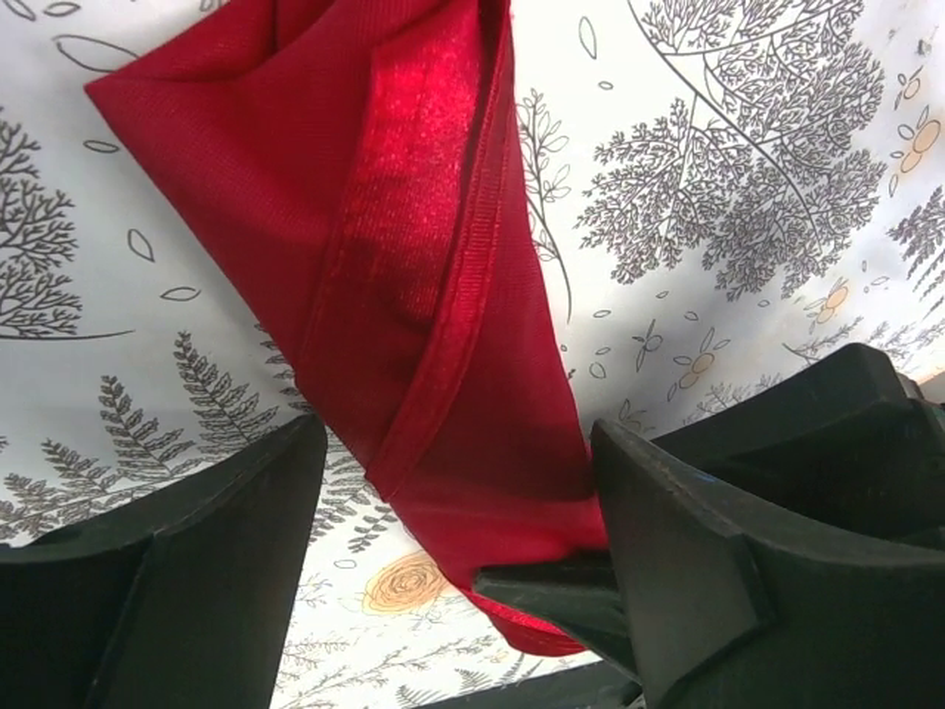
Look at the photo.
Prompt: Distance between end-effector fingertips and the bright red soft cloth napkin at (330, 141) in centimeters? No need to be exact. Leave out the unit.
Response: 8

